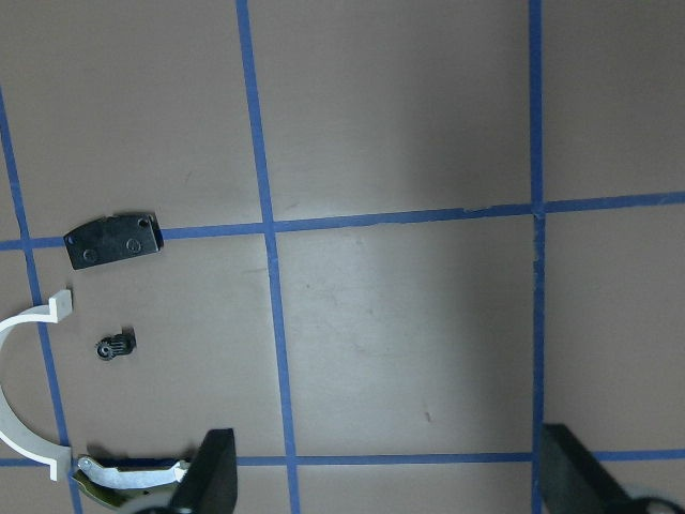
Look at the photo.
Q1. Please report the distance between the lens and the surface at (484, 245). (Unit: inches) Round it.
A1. 17 inches from the camera.

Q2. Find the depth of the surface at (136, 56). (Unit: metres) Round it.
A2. It's about 0.44 metres away.

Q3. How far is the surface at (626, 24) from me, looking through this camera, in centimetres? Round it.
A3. I'd say 40 centimetres.

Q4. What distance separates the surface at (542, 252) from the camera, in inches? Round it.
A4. The surface at (542, 252) sits about 17 inches away.

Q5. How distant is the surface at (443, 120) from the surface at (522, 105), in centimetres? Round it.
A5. 7 centimetres

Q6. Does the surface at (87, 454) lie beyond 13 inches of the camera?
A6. yep

